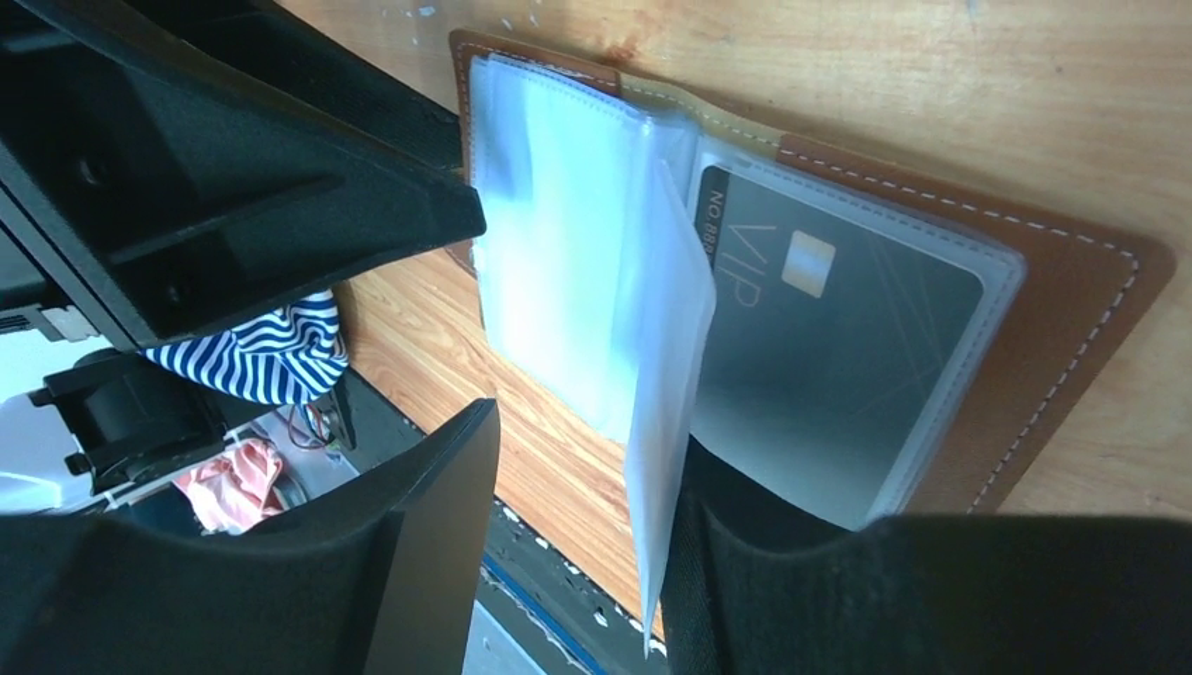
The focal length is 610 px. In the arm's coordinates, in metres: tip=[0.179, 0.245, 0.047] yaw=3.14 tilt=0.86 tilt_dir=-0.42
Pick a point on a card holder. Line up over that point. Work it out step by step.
Card holder: at (1098, 267)
Spot straight below the gripper: (615, 384)
Offset right in the picture ≈ 0.082 m
Offset up in the picture ≈ 0.058 m
Picture right, in the arm's axes = (cos(yaw), sin(yaw)) = (cos(3.14), sin(3.14)) = (-1.000, 0.002)
Picture up, in the arm's axes = (-sin(yaw), cos(yaw)) = (-0.002, -1.000)
Move = offset right × picture right + offset up × picture up = 0.082 × (-1.000, 0.002) + 0.058 × (-0.002, -1.000) = (-0.082, -0.058) m
New position = tip + move = (0.179, 0.245) + (-0.082, -0.058) = (0.097, 0.187) m
Length of the move = √((-0.082)² + (-0.058)²) = 0.100 m
Lined up before the move (within 0.02 m)? 0.100 ≥ 0.02, so no
